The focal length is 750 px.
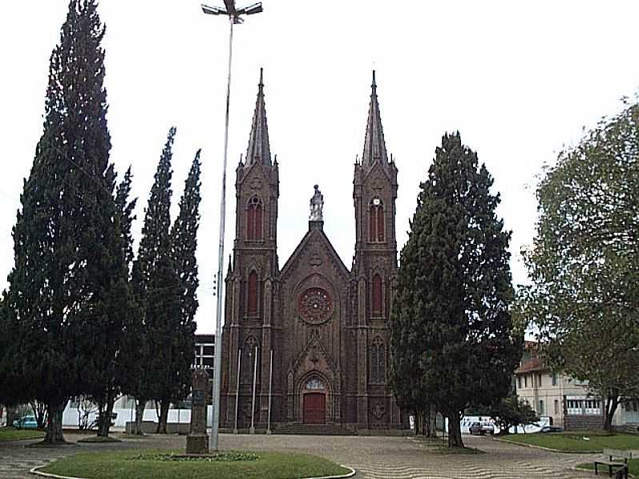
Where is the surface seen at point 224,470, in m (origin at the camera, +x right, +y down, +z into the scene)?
(-2.25, 5.49, 17.83)

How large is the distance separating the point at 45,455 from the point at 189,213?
27.7m

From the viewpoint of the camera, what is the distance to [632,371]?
23.3 meters

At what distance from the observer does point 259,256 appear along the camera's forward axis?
209ft

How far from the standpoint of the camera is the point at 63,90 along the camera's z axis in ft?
115

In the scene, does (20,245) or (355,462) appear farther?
(20,245)

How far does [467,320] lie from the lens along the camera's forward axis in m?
31.3

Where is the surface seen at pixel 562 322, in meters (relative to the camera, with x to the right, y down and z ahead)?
(7.20, 2.45, 22.24)

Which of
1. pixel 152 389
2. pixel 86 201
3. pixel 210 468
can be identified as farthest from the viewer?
pixel 152 389

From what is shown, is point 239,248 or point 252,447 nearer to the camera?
point 252,447

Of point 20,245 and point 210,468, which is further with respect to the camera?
point 20,245

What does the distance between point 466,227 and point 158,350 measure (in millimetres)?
22306

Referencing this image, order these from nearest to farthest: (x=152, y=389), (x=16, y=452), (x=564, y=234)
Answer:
(x=564, y=234), (x=16, y=452), (x=152, y=389)

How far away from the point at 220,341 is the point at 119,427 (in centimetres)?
5402

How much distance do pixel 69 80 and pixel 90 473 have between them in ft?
73.4

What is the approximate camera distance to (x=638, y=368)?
23102mm

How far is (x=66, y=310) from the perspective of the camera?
3235 cm

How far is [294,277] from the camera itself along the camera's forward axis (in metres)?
64.2

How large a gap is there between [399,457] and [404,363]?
18.9 feet

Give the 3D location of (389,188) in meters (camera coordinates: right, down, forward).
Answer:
(6.05, -4.45, 65.12)

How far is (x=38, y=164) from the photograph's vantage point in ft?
110

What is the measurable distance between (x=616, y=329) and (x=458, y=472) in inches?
237

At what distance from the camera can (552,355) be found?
23354 mm
